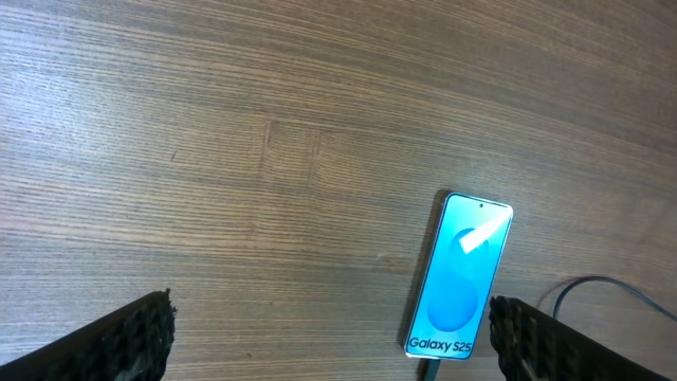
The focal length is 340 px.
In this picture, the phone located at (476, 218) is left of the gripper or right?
Right, no doubt.
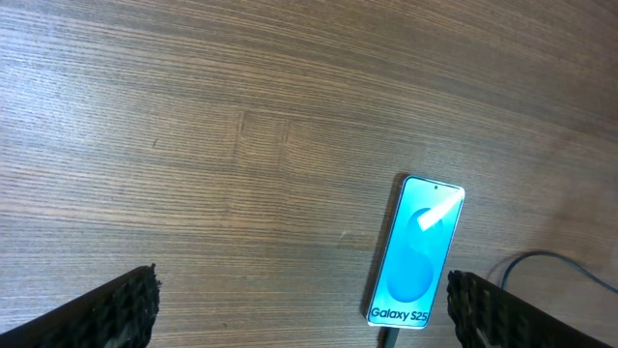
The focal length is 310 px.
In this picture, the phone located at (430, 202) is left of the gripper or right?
Right, no doubt.
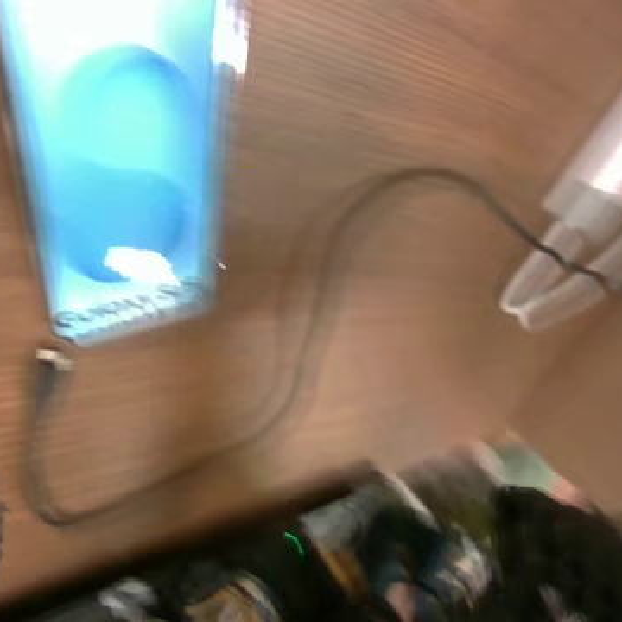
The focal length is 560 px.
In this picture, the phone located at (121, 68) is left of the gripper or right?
Left, no doubt.
